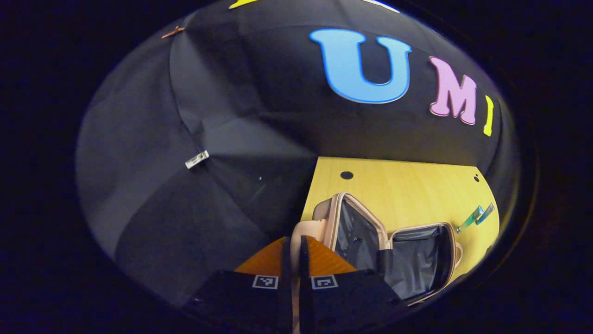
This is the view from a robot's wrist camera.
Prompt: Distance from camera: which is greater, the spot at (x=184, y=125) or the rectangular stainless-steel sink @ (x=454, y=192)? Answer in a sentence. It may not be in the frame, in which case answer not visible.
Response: not visible

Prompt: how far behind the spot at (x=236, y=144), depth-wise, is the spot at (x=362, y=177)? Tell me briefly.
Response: 80 mm, approximately.

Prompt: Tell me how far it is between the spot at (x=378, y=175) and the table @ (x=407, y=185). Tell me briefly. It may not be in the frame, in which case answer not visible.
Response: roughly 149 mm

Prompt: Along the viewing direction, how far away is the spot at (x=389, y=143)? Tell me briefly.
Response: 540 mm.

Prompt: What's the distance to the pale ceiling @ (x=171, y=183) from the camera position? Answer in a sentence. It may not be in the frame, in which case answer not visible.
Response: not visible

